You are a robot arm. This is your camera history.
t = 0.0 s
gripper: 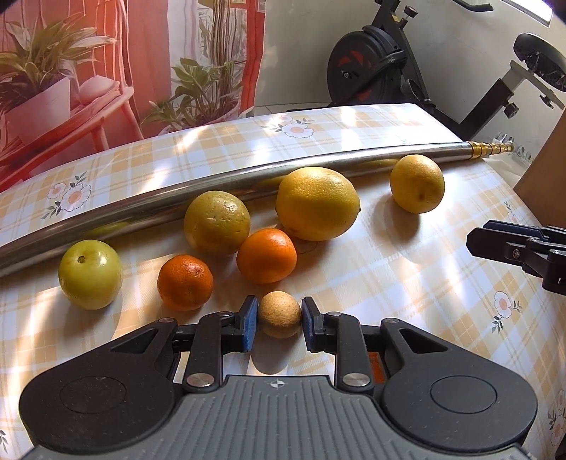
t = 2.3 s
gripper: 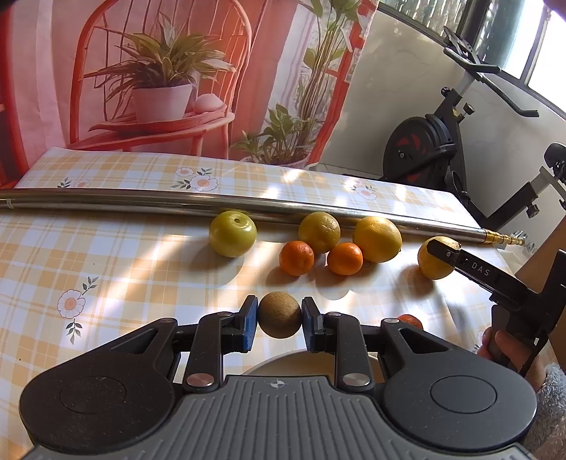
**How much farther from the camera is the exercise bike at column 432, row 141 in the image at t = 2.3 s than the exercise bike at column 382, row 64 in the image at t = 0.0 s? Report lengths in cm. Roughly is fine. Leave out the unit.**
21

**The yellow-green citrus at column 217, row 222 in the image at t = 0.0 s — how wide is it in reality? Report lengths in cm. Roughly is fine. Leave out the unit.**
4

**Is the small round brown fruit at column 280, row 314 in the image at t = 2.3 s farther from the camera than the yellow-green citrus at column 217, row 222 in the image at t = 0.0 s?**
no

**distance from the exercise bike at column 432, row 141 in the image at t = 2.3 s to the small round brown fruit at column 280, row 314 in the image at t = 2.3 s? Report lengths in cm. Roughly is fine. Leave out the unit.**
123

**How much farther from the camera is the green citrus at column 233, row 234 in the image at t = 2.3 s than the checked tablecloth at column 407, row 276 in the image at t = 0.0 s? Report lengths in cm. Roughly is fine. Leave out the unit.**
5

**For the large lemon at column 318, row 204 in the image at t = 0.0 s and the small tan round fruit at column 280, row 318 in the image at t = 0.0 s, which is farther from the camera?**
large lemon

